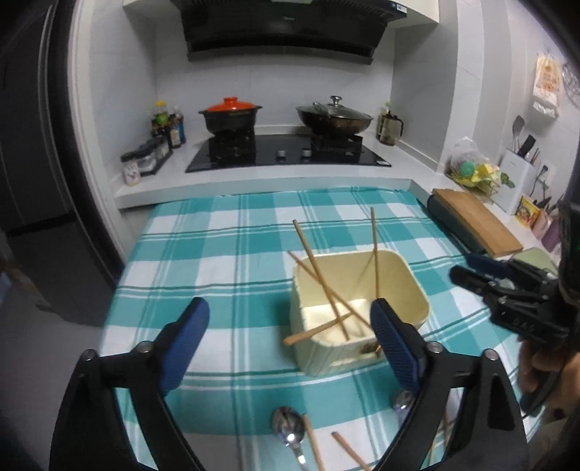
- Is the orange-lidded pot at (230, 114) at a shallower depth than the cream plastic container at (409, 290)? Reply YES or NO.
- NO
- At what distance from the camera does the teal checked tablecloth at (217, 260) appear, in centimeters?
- Close to 45 cm.
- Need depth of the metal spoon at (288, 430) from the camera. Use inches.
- I'd say 8 in.
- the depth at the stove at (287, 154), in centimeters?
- That's 78 cm.
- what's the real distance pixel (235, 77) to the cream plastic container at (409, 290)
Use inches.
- approx 44 in
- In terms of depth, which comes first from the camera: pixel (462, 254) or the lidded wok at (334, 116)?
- Should be pixel (462, 254).
